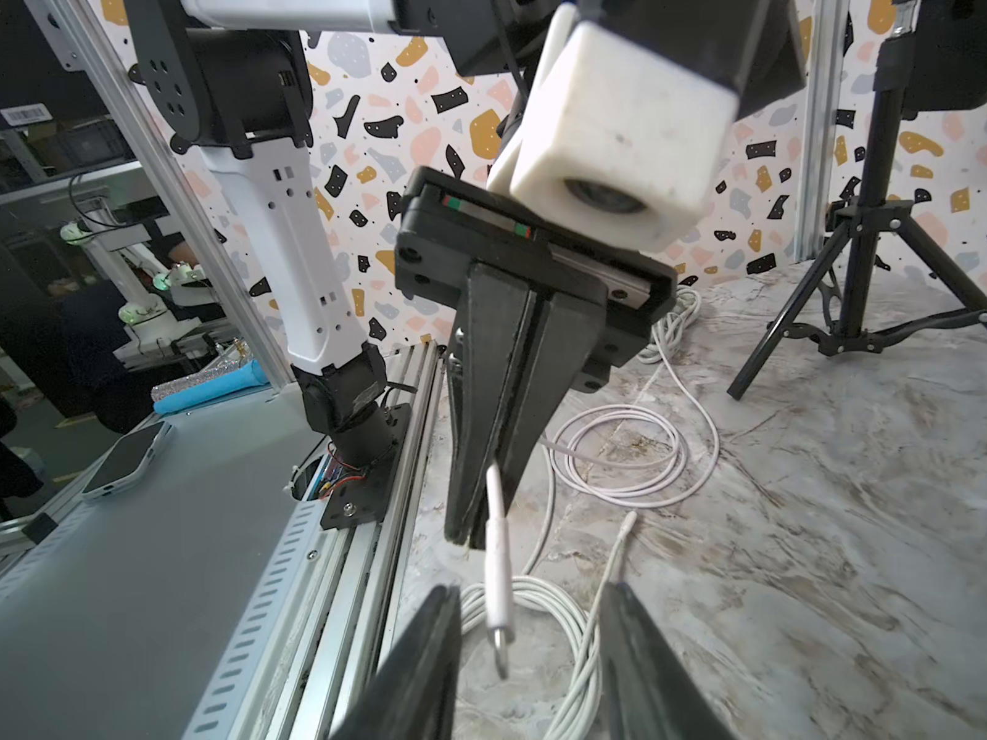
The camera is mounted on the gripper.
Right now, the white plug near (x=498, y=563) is 1.2 centimeters from the gripper tips.
